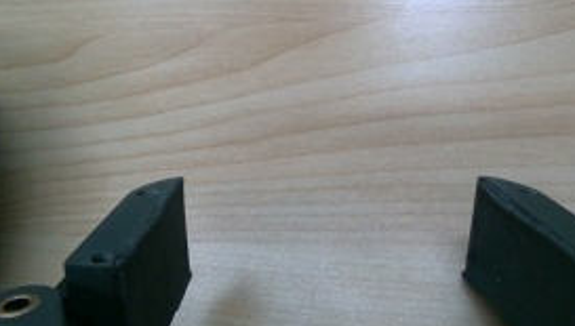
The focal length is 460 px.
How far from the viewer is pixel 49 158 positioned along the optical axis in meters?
0.151

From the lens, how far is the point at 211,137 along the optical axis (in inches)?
5.62

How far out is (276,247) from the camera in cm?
11.8

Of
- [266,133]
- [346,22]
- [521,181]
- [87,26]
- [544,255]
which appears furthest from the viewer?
[87,26]

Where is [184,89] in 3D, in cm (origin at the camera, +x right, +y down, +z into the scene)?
(-3.5, -2.5, 15.7)

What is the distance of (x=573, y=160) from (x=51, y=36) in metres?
0.193

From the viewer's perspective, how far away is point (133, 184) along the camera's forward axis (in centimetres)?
13.8

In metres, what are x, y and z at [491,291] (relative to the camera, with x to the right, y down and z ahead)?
(0.039, 0.025, 0.087)

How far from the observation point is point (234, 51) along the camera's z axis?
0.536 feet

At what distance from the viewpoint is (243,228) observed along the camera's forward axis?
12.3 centimetres

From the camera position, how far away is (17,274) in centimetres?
12.8

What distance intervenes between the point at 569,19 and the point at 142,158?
0.140m

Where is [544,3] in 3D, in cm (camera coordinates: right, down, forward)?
(8.3, -5.2, 14.9)

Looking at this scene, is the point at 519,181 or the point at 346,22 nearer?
the point at 519,181

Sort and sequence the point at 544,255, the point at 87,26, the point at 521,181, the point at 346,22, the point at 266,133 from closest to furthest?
the point at 544,255, the point at 521,181, the point at 266,133, the point at 346,22, the point at 87,26

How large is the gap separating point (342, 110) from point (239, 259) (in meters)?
0.055

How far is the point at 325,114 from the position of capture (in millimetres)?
140

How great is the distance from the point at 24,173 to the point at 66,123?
22mm

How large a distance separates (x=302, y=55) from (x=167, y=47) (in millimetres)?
53

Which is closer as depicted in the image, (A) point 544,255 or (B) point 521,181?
(A) point 544,255

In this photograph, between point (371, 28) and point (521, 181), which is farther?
point (371, 28)

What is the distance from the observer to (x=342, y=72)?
0.148 m

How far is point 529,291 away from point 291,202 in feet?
0.217
